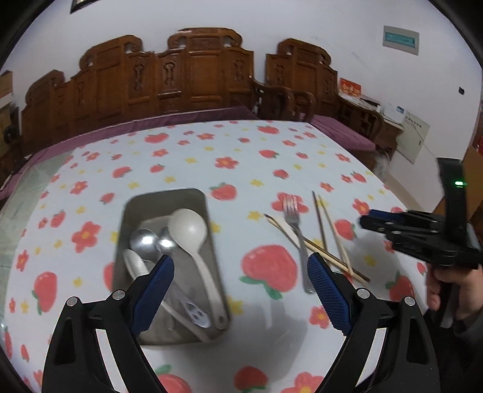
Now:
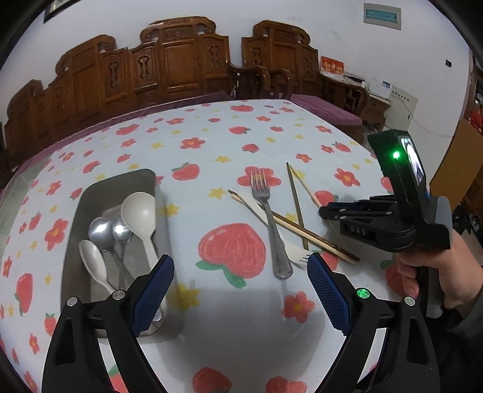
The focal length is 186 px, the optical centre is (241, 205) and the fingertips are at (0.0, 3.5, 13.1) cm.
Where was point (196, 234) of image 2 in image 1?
[238, 252]
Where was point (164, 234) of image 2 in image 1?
[209, 250]
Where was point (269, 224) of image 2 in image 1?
[301, 247]
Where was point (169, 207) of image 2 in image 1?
[211, 225]
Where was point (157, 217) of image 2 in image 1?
[205, 235]
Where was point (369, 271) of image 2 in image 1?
[377, 289]
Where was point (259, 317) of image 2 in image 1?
[291, 324]
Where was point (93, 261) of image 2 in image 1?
[137, 271]
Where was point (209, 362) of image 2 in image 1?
[250, 361]
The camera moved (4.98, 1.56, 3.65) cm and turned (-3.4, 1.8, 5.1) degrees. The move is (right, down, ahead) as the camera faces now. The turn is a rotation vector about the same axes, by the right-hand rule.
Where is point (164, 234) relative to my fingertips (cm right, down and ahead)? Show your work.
In image 1: (209, 250)
Lens distortion: too large to triangulate
Depth by eye ≈ 19.9 cm
Right of the camera ≈ -8.8 cm
Down from the camera ≈ 3.3 cm
Offset = (right, down, depth) - fingertips = (-8.8, 3.3, 19.9) - (0.0, 3.5, 13.1) = (-8.8, -0.2, 6.8) cm
Would the fingertips close on that exact spot? no
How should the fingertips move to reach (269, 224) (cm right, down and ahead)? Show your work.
In image 1: (301, 247)
Lens distortion: too large to triangulate
Depth by eye ≈ 23.2 cm
Right of the camera = (x - centre x) × depth / focal length = (269 - 241) × 23.2 / 186 = 3.5 cm
Down from the camera = (y - centre y) × depth / focal length = (224 - 205) × 23.2 / 186 = 2.4 cm
Offset = (right, down, depth) - fingertips = (3.5, 2.4, 23.2) - (0.0, 3.5, 13.1) = (3.5, -1.1, 10.1) cm
Would the fingertips close on that exact spot? no
